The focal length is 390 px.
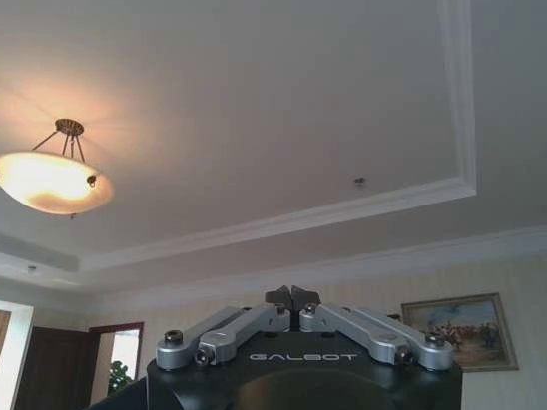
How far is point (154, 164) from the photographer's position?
248.9 centimetres

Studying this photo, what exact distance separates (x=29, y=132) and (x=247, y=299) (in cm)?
273.5

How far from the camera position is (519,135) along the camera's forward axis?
211.8 centimetres

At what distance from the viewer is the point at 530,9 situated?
141.1 centimetres

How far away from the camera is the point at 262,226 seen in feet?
10.93

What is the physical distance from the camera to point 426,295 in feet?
11.49

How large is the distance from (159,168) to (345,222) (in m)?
1.48

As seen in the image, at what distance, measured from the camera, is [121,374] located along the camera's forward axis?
4.78 metres

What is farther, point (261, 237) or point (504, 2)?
point (261, 237)

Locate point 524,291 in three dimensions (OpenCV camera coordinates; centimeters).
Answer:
(205.9, 71.3, 319.0)

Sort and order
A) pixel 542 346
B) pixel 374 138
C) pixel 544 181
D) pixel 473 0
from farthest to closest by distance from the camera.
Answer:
pixel 542 346, pixel 544 181, pixel 374 138, pixel 473 0

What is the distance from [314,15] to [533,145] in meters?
1.52

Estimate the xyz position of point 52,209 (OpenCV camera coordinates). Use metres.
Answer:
(-1.144, 0.026, 2.007)

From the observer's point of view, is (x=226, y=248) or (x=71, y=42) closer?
(x=71, y=42)

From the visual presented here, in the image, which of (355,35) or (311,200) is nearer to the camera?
(355,35)

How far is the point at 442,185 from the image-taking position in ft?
9.12

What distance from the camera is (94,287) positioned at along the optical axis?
471.5 cm

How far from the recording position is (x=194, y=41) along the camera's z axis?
1.63m

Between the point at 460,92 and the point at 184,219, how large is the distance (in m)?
2.26

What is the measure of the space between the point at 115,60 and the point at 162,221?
5.812 feet

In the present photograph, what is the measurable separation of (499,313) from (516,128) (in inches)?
71.64

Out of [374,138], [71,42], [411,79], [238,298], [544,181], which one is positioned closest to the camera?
[71,42]

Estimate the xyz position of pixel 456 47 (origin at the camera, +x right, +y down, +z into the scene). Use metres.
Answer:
(0.772, -0.665, 1.647)
